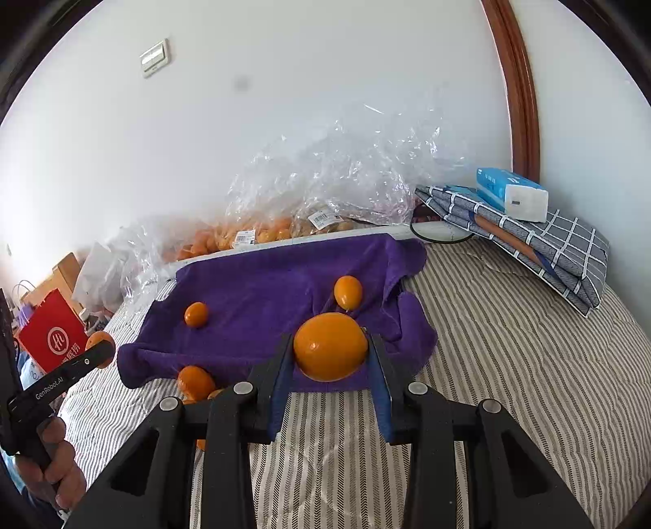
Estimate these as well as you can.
distant one of the smooth oval orange fruit at <330, 346>, the smoother orange at <195, 383>	the smoother orange
the smoother orange at <195, 383> distance from the smooth oval orange fruit at <330, 346>	17.3 cm
the smooth oval orange fruit at <330, 346> - width	3.2 cm
